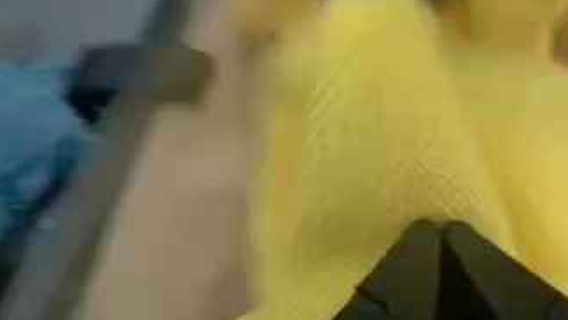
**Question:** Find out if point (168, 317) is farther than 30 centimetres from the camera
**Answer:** Nope.

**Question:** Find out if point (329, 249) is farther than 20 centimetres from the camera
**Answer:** Nope.

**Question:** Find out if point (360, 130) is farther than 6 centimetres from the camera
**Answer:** Yep.

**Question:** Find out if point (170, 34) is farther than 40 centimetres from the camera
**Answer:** Nope.

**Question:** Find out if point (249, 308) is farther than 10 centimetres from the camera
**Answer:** Yep.

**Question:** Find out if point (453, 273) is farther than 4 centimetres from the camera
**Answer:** Yep.

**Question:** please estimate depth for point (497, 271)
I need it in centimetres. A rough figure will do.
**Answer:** 8

